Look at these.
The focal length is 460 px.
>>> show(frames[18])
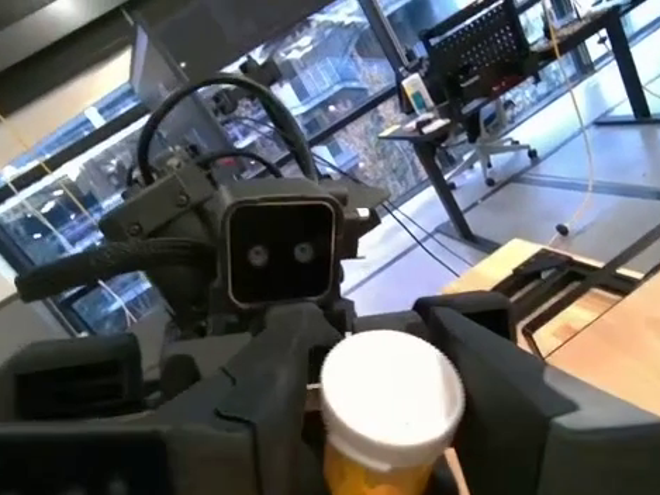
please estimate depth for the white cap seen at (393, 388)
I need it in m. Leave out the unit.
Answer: 0.08
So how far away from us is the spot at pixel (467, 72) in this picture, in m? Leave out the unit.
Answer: 2.08
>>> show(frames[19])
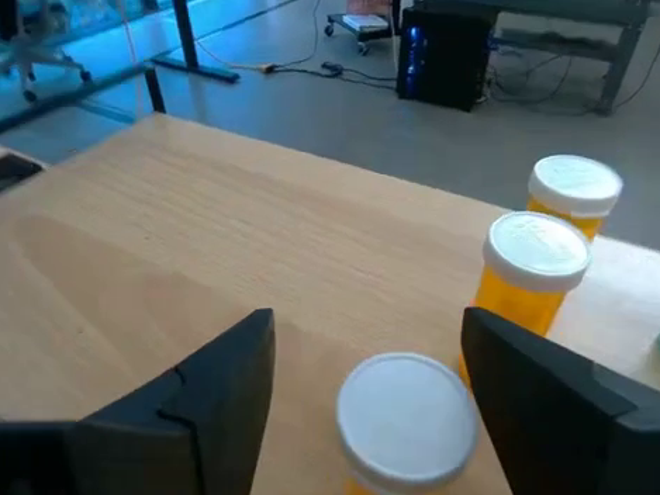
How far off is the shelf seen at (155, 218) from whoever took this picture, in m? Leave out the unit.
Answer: 0.23
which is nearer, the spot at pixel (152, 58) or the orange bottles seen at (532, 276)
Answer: orange bottles seen at (532, 276)
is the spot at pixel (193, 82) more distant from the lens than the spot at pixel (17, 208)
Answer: yes
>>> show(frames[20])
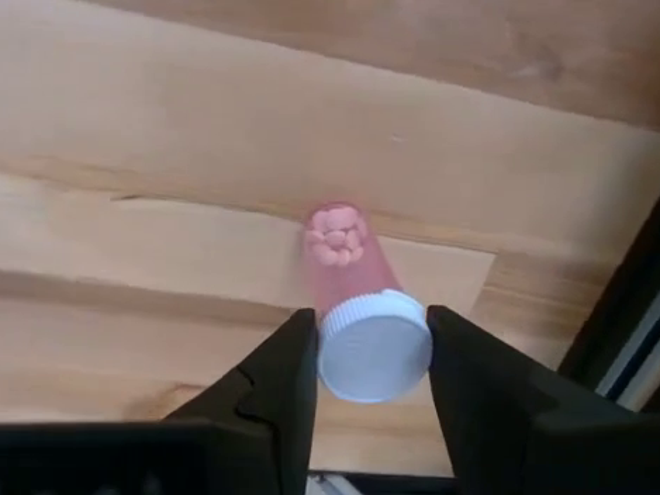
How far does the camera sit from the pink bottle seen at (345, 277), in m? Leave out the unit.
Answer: 0.12
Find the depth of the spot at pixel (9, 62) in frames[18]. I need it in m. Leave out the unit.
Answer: 2.73
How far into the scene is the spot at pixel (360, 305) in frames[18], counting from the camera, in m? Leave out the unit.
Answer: 2.74
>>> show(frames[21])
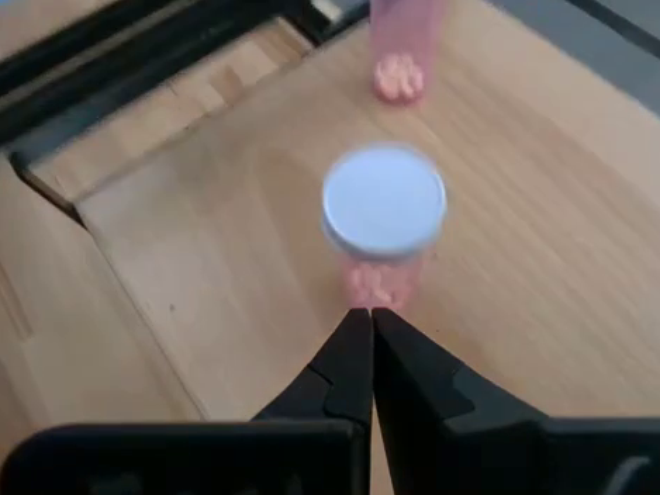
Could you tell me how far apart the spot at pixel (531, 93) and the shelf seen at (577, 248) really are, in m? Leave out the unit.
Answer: 0.07
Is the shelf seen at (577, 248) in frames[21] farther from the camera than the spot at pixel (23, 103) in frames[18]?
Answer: no
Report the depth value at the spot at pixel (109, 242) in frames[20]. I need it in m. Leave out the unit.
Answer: 0.15
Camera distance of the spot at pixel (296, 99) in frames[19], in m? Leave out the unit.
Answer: 2.64
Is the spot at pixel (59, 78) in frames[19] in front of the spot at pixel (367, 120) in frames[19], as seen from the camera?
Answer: no
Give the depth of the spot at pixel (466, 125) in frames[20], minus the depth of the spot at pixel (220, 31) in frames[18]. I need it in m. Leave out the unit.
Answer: -3.00
